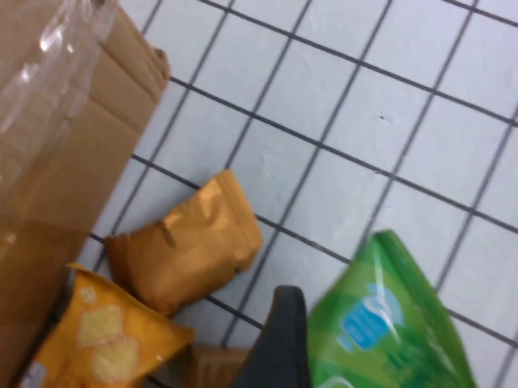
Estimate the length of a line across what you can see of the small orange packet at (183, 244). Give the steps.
Real span ~ 4.2 cm
Edge pixels: (167, 215), (211, 292)
Span in pixels = sqrt((211 - 167)**2 + (292 - 215)**2) = 89 px
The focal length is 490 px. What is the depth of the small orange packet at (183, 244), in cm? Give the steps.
Distance = focal length * real span / span in pixels = 490 * 4.2 / 89 = 23.1 cm
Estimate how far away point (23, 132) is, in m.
0.162
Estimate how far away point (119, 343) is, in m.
0.223
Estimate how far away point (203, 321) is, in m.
0.239
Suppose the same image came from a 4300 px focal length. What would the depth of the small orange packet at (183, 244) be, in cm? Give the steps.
Distance = focal length * real span / span in pixels = 4300 * 4.2 / 89 = 202.9 cm
